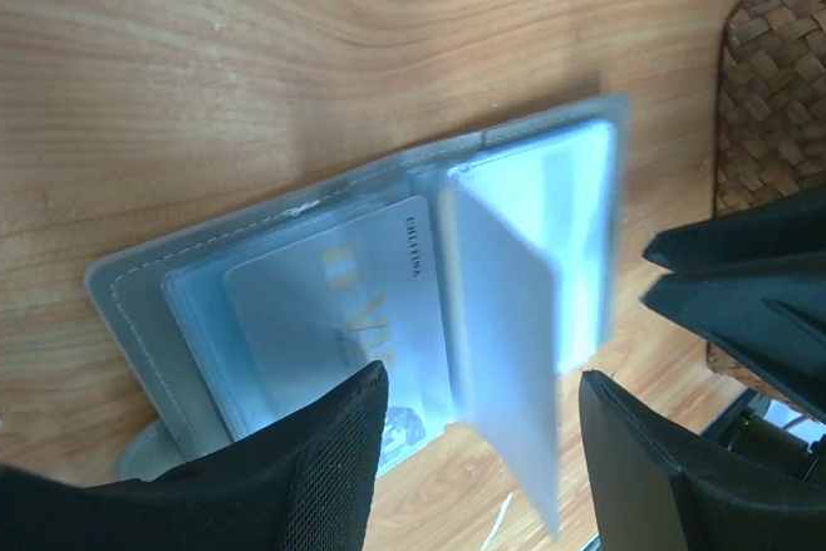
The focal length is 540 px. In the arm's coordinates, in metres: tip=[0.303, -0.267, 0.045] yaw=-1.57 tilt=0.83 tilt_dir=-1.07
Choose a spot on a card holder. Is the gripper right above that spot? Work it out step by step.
Card holder: pixel (427, 264)
Spot straight below the gripper: (427, 337)
Offset right in the picture ≈ 0.001 m
Offset up in the picture ≈ 0.024 m
Picture right, in the arm's axes = (cos(yaw), sin(yaw)) = (cos(-1.57), sin(-1.57)) = (0.001, -1.000)
Picture up, in the arm's axes = (-sin(yaw), cos(yaw)) = (1.000, 0.001)
Move = offset right · picture right + offset up · picture up = 0.001 · (0.001, -1.000) + 0.024 · (1.000, 0.001) = (0.024, -0.001) m
New position = tip + move = (0.303, -0.267) + (0.024, -0.001) = (0.327, -0.268) m
Distance to move = √(0.024² + (-0.001)²) = 0.024 m
Lined up (within 0.02 m)? 0.024 ≥ 0.02, so no
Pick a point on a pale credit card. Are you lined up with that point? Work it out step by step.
Pale credit card: pixel (334, 298)
Spot straight below the gripper: (427, 337)
Offset right in the picture ≈ -0.028 m
Offset up in the picture ≈ 0.023 m
Picture right, in the arm's axes = (cos(yaw), sin(yaw)) = (cos(-1.57), sin(-1.57)) = (0.001, -1.000)
Picture up, in the arm's axes = (-sin(yaw), cos(yaw)) = (1.000, 0.001)
Move = offset right · picture right + offset up · picture up = -0.028 · (0.001, -1.000) + 0.023 · (1.000, 0.001) = (0.023, 0.028) m
New position = tip + move = (0.303, -0.267) + (0.023, 0.028) = (0.326, -0.239) m
Distance to move = √(0.023² + 0.028²) = 0.036 m
Lined up (within 0.02 m)? 0.036 ≥ 0.02, so no
